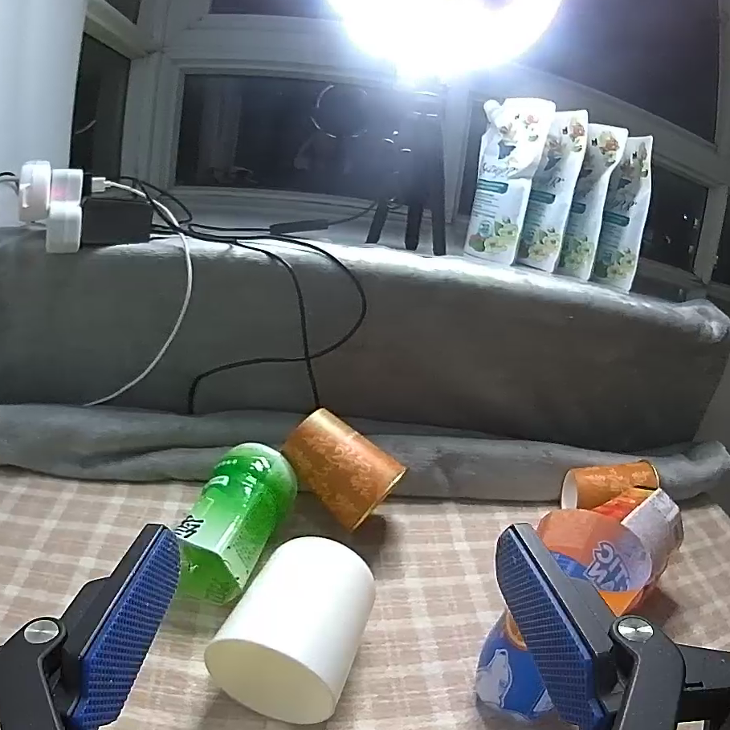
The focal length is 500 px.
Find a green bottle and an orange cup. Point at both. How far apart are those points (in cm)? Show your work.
Green bottle: at (251, 489), depth ≈ 34.3 cm
Orange cup: at (349, 475), depth ≈ 36.1 cm
Offset in the image plane ≈ 7.0 cm
Depth offset = 36.1 − 34.3 = 1.8 cm
Total distance = √(offset in the image plane² + depth offset²) = √(7.0² + 1.8²) = 7.2 cm
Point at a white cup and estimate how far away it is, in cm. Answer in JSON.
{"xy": [283, 652], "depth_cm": 20.7}
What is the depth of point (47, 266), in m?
0.380
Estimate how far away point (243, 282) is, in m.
0.406
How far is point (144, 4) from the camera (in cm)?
78.3
